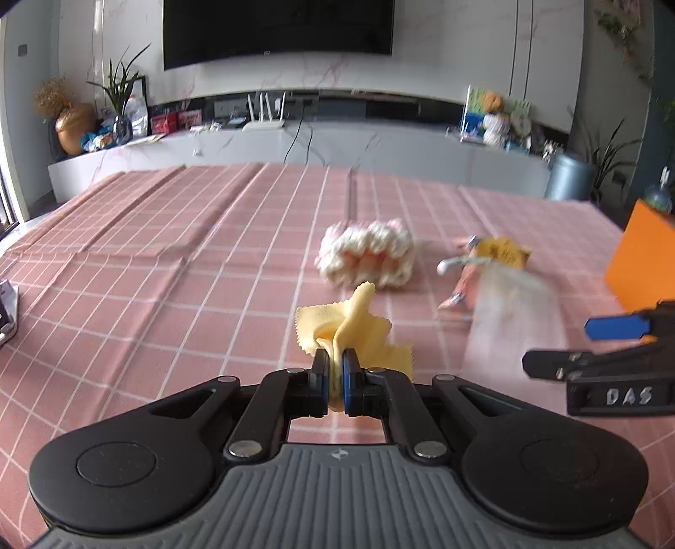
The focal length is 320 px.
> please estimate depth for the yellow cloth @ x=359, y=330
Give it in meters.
around 0.153 m
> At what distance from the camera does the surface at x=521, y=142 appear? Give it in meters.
around 1.354 m
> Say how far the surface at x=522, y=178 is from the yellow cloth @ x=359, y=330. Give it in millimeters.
around 1618 mm
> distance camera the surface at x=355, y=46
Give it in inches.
around 45.8 in
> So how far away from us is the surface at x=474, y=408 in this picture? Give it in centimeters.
around 7.4 cm
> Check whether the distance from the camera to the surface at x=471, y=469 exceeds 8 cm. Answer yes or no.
no
